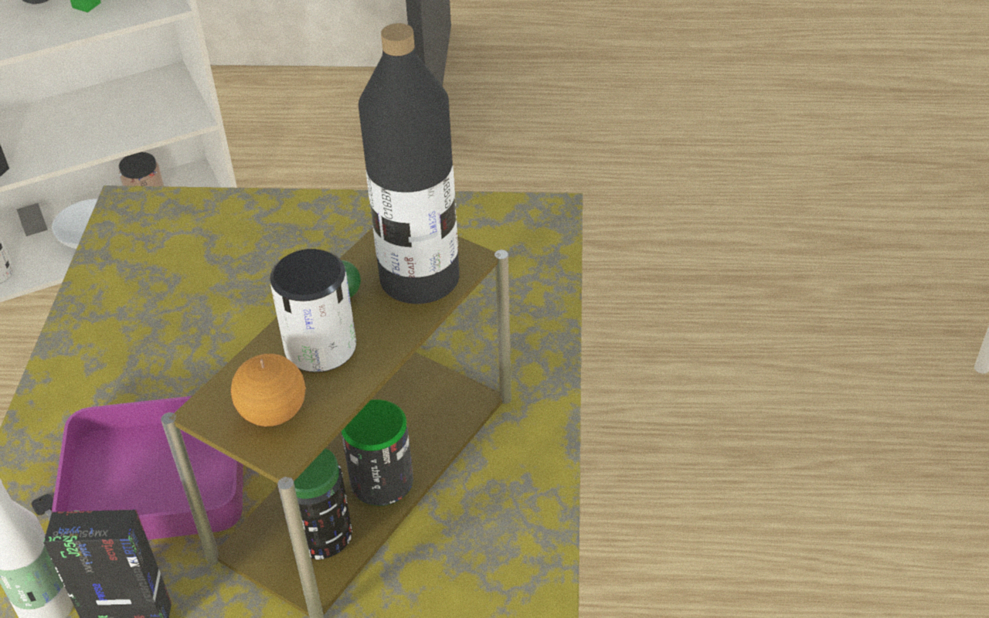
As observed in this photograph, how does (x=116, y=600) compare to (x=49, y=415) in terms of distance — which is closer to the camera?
(x=116, y=600)

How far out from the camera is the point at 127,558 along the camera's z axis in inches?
49.75

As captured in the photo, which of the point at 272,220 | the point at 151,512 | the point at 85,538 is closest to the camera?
the point at 85,538

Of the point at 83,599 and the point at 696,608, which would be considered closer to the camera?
the point at 83,599

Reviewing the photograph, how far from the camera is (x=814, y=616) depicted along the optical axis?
2.087 m

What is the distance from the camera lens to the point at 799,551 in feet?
7.144

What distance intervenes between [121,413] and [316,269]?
1.471 feet

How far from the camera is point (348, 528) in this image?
1413mm

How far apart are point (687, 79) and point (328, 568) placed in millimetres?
2074

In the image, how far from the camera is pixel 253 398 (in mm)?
1200

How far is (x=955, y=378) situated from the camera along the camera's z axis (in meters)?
2.445

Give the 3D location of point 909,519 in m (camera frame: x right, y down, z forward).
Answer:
(0.728, 0.369, 2.218)

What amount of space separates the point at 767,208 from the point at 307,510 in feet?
5.686

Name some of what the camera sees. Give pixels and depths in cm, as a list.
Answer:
- box (107, 564): 127.0 cm
- bottle (409, 173): 123.3 cm

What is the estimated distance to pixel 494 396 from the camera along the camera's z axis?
5.179ft

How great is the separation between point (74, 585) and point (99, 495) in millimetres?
209

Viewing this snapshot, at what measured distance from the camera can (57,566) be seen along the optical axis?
127.2cm

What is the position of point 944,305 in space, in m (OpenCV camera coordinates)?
(0.920, -0.007, 2.586)
